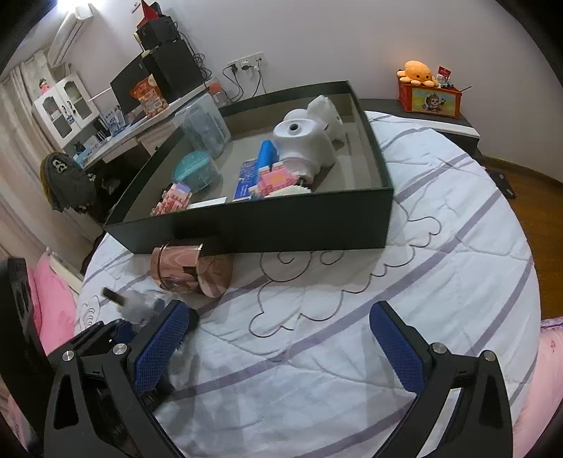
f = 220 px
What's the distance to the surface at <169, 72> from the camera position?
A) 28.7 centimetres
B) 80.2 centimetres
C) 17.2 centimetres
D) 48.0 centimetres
B)
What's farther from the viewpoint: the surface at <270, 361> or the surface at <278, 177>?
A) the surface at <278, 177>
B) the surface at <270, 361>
A)
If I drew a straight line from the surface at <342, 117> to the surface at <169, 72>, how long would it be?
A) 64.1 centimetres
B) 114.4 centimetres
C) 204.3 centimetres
B)
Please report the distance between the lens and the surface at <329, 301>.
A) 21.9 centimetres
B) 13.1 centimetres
B)
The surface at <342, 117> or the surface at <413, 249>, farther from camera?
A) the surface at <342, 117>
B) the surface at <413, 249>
A)
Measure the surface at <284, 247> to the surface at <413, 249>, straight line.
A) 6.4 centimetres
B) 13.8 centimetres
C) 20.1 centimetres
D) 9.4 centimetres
D)
